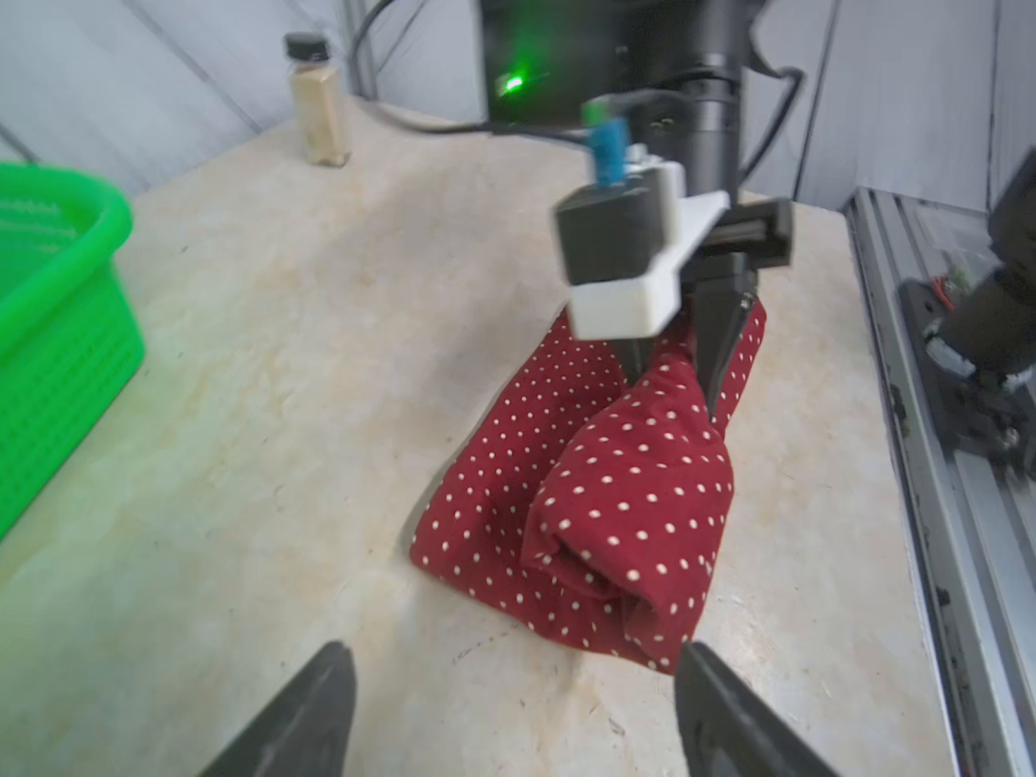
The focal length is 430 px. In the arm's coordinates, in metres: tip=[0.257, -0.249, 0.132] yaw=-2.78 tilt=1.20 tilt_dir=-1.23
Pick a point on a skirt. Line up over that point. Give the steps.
Skirt: at (625, 483)
Going straight down, the gripper lands at: (476, 725)
Gap right in the picture ≈ 0.051 m
Gap up in the picture ≈ 0.061 m
Picture right, in the arm's axes = (cos(yaw), sin(yaw)) = (cos(-2.78), sin(-2.78)) = (-0.935, -0.354)
Picture up, in the arm's axes = (-sin(yaw), cos(yaw)) = (0.354, -0.935)
Move = gap right · picture right + gap up · picture up = 0.051 · (-0.935, -0.354) + 0.061 · (0.354, -0.935) = (-0.026, -0.075) m
Target = tip + move = (0.257, -0.249) + (-0.026, -0.075) = (0.231, -0.324) m
Length of the move = √((-0.026)² + (-0.075)²) = 0.079 m
Already lined up (within 0.02 m)? 0.079 ≥ 0.02, so no
